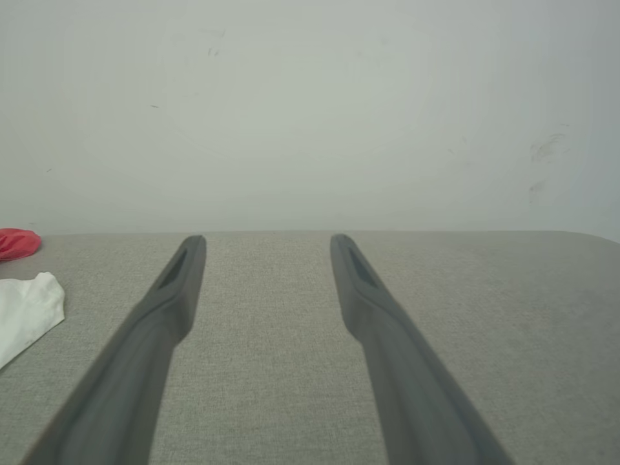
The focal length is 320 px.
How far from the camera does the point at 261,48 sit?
52.7 cm

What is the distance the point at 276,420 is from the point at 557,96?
840mm

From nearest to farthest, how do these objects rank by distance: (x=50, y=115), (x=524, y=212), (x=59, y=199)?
1. (x=50, y=115)
2. (x=59, y=199)
3. (x=524, y=212)

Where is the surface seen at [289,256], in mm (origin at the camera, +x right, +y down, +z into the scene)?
(-28, 31, 418)

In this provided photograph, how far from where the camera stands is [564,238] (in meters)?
0.576

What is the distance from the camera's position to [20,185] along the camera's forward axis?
53.6 centimetres

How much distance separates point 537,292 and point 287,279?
11.72 inches

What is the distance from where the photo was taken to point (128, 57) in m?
0.486

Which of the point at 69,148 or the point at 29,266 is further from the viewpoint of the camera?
the point at 69,148

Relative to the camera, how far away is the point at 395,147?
667 millimetres

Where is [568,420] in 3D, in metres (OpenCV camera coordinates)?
(0.196, 0.143, 0.249)

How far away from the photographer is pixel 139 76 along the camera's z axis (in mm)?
503

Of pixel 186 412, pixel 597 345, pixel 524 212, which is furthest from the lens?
pixel 524 212

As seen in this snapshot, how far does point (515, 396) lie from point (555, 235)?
1.478 feet

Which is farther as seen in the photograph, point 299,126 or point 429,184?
point 429,184

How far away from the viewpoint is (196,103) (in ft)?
1.780

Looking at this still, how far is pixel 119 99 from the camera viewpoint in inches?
20.12

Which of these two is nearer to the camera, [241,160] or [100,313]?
[100,313]

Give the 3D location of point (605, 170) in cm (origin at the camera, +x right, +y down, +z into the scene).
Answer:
(73.4, -15.5, 81.2)

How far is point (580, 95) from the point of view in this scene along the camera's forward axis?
700 millimetres

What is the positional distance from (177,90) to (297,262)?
0.384m

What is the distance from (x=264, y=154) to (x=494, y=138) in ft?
1.642

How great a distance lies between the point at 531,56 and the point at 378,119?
0.334 metres
